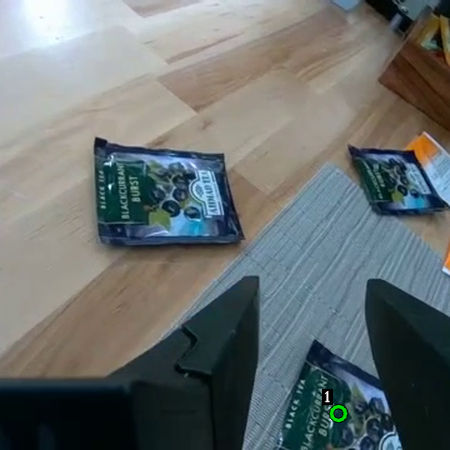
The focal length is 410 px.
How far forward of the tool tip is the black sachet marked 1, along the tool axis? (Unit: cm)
Still 5.6 cm.
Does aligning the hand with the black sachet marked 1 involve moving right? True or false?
True
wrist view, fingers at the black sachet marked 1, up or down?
Down in the wrist-cam view.
